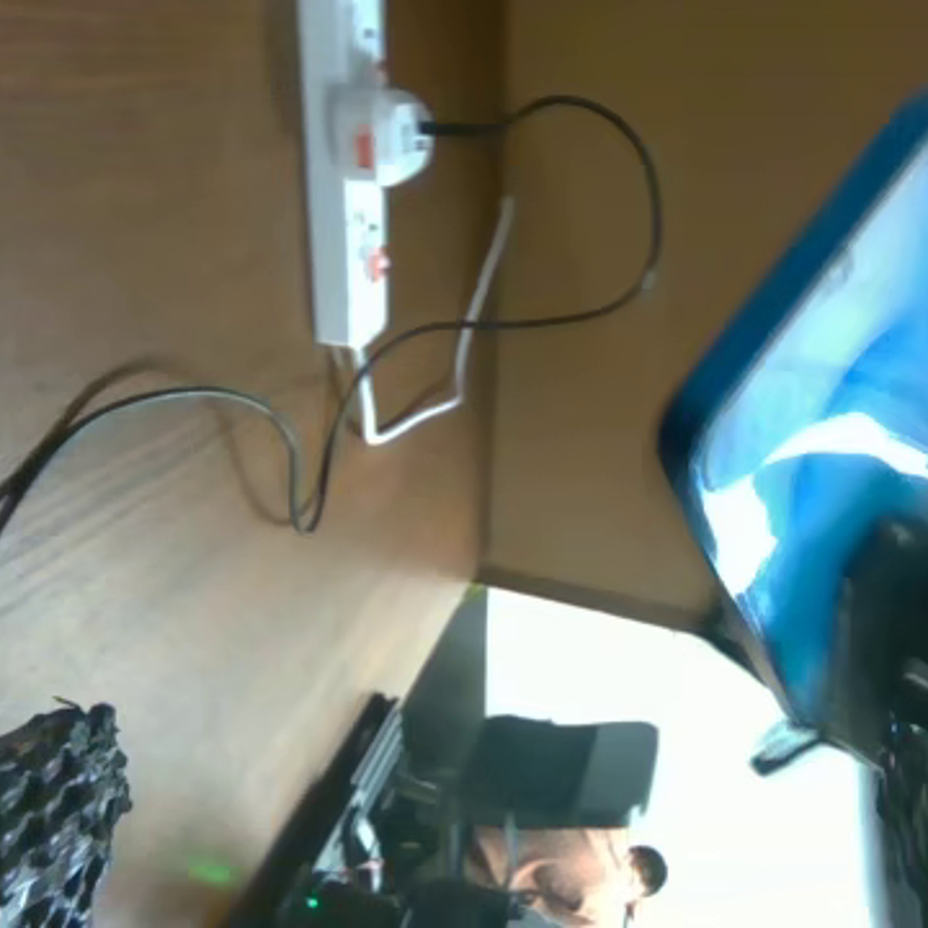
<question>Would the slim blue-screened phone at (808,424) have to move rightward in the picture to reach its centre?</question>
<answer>no</answer>
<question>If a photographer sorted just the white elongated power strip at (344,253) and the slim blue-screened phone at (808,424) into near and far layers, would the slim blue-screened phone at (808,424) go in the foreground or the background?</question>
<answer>the foreground</answer>
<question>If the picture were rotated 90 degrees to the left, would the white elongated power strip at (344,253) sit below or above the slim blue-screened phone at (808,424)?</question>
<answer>below</answer>
